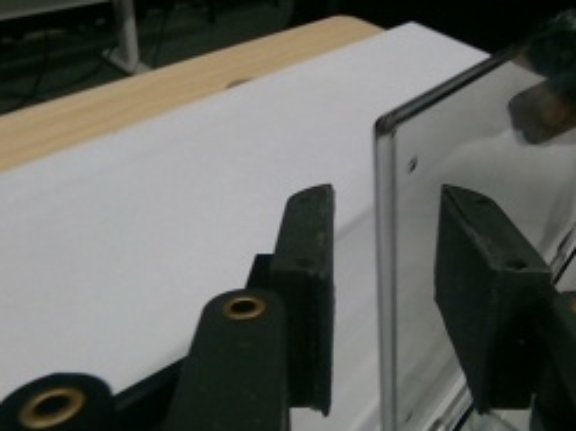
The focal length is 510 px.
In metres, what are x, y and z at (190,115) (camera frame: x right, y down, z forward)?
(-0.075, -0.078, 0.401)

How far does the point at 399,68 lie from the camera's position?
0.494 m

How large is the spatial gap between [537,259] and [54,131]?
404 mm

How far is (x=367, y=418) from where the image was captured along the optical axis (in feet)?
0.738

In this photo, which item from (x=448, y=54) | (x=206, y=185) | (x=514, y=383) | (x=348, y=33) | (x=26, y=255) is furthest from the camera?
(x=348, y=33)

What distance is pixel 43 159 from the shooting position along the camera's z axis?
1.133ft

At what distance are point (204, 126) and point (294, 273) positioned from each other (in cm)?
33.1

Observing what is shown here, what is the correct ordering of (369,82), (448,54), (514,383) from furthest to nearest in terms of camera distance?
(448,54)
(369,82)
(514,383)

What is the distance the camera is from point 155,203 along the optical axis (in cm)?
32.1

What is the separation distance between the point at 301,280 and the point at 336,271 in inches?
8.48

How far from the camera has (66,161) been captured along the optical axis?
34.6 cm

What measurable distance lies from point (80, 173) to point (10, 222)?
53 mm

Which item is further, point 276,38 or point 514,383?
point 276,38

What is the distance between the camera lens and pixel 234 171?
1.156 ft

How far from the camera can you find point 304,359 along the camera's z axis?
79mm

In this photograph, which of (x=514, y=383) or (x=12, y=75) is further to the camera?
(x=12, y=75)

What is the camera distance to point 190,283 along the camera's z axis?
0.905 feet

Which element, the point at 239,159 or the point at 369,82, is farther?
the point at 369,82

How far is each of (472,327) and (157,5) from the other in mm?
2331

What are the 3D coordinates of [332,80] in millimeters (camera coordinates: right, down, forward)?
(42, -126, 465)

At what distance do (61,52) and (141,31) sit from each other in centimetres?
32.6

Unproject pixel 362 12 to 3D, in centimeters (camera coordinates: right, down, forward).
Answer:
(20.2, -54.6, 132.8)

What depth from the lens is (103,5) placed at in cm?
200.7
